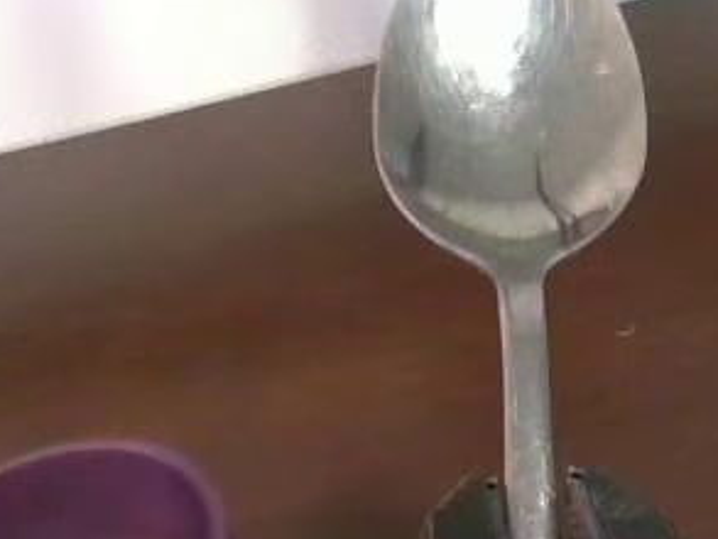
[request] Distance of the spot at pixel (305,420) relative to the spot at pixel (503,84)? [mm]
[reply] approx. 234 mm
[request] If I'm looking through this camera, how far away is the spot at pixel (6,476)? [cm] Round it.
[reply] approx. 28 cm
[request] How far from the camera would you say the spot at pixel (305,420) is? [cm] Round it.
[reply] approx. 35 cm
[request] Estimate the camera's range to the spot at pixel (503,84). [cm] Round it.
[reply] approx. 14 cm
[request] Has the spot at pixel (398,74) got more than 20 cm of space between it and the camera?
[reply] no
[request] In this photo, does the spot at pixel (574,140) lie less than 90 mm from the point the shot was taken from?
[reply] no
